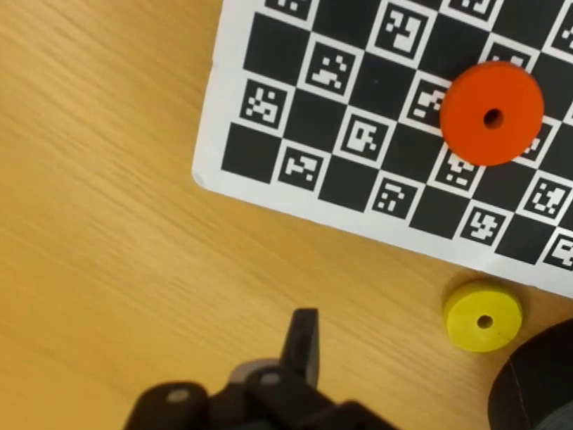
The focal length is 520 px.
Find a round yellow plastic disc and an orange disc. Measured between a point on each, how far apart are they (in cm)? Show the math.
Round yellow plastic disc: at (482, 308), depth ≈ 23.9 cm
Orange disc: at (491, 110), depth ≈ 19.0 cm
Gap across the image ≈ 7.9 cm
Depth gap = 23.9 - 19.0 = 4.9 cm
Total distance = √(gap across the image² + depth gap²) = √(7.9² + 4.9²) = 9.3 cm
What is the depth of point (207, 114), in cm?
19.2
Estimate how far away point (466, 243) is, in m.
0.22
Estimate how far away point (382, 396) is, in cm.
28.0
